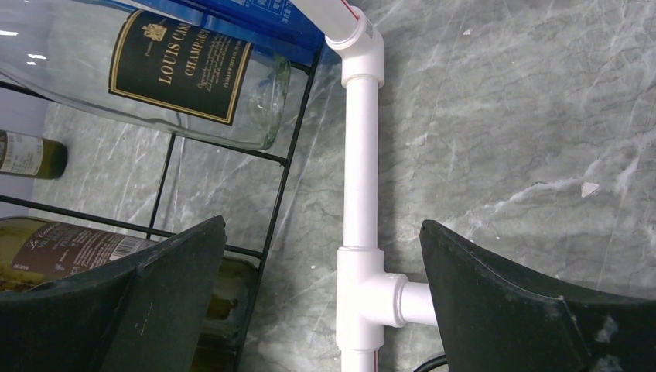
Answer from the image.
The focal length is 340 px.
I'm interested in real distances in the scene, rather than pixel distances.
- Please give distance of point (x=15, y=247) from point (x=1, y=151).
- roughly 44.0 centimeters
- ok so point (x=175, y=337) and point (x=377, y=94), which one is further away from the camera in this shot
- point (x=377, y=94)
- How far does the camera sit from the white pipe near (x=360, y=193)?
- roughly 24.1 centimeters
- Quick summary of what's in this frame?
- A wrist-camera view of glass bottles on a black wire rack beside white pipes and fittings, over a grey marbled surface, with two dark gripper fingers at the bottom.
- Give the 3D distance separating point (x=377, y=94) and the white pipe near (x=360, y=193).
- roughly 7.8 centimeters
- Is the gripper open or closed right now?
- open
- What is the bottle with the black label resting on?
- a black wire rack
